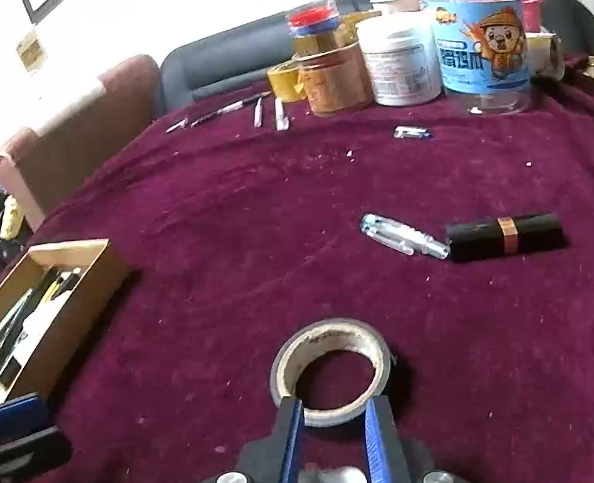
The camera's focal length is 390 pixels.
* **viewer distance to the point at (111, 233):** 41.4 centimeters
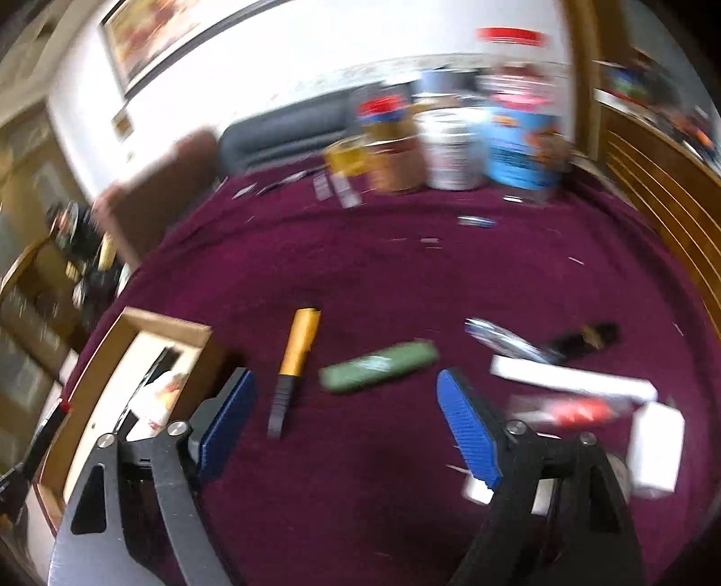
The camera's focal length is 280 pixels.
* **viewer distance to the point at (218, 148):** 135.6 centimeters
